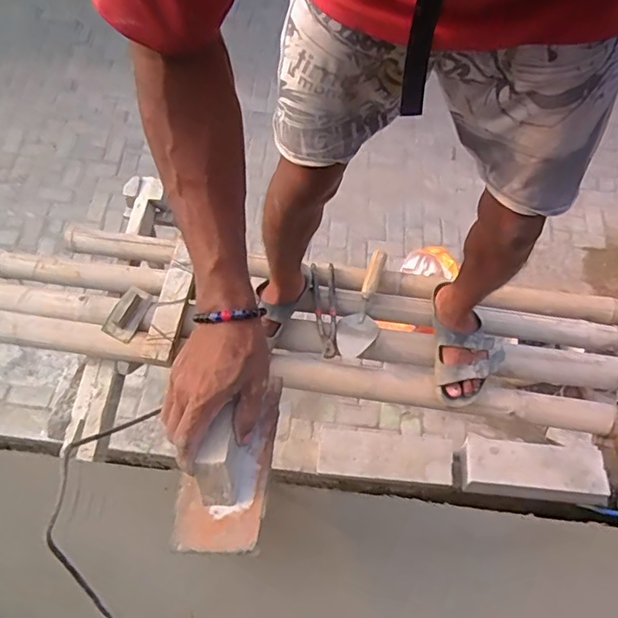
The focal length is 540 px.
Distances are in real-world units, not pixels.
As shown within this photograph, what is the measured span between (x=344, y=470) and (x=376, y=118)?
5.786 ft

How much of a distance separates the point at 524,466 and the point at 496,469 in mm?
113

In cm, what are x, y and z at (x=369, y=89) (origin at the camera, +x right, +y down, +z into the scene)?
(6.8, -24.9, 61.8)

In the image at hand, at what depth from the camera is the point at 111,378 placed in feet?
3.731

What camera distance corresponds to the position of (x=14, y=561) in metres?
0.518

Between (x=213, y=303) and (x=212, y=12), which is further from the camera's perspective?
(x=213, y=303)

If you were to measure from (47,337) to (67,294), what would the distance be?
10.6 centimetres

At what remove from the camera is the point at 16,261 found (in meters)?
1.154

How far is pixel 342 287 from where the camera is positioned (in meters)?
1.184

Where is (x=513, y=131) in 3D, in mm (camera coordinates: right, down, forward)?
(234, -203, 623)

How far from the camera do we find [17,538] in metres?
0.529

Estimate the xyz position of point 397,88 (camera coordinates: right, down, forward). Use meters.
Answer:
(0.105, -0.259, 0.641)

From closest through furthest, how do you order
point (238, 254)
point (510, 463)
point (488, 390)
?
point (238, 254) → point (488, 390) → point (510, 463)

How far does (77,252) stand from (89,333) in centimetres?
25.3

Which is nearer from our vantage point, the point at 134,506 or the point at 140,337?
the point at 134,506

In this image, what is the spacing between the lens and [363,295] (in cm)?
113.8

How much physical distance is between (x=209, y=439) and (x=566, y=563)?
18.07 inches

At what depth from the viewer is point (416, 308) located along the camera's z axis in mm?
1137

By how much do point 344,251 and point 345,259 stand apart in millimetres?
41

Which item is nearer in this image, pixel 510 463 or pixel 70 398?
pixel 70 398

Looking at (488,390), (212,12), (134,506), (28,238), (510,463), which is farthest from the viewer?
(28,238)

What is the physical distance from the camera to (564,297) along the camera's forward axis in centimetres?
118.1

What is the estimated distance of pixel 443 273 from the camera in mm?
2275
